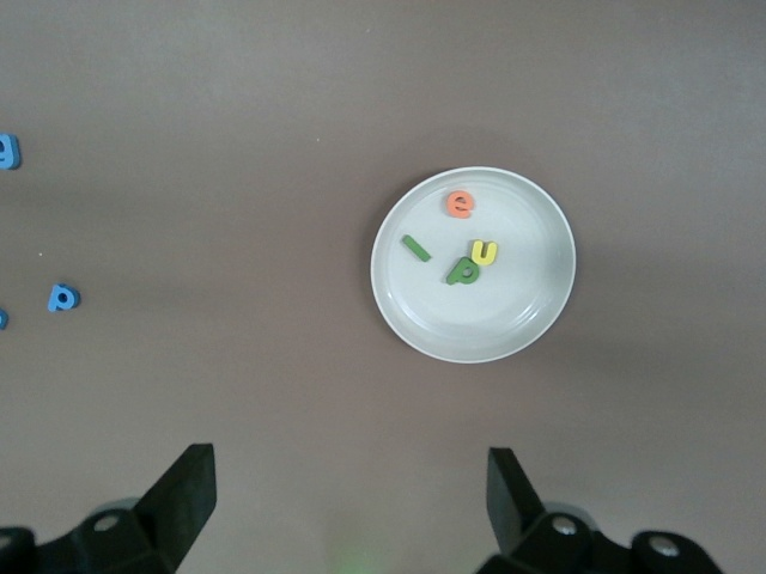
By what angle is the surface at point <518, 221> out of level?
about 9 deg
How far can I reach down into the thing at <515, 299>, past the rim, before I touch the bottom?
about 0.8 inches
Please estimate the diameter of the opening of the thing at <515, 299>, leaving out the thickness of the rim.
about 7.4 inches
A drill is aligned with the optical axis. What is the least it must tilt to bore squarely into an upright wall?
about 72 deg
